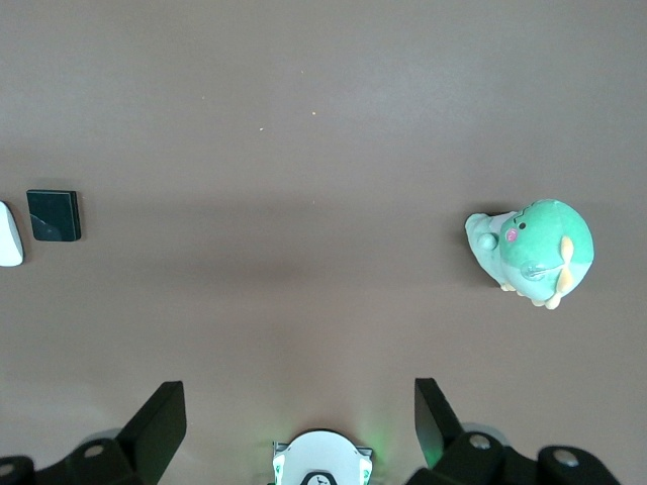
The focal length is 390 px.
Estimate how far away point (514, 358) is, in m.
0.681
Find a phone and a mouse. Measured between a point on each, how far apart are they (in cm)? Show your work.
Phone: at (53, 216), depth: about 63.2 cm
Mouse: at (9, 234), depth: about 64.4 cm
Difference across the image: about 8.6 cm
Depth difference = 64.4 - 63.2 = 1.2 cm
Total distance = sqrt(difference across the image^2 + depth difference^2) = sqrt(8.6^2 + 1.2^2) = 8.7 cm
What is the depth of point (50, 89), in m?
0.597
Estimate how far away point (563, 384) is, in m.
0.690
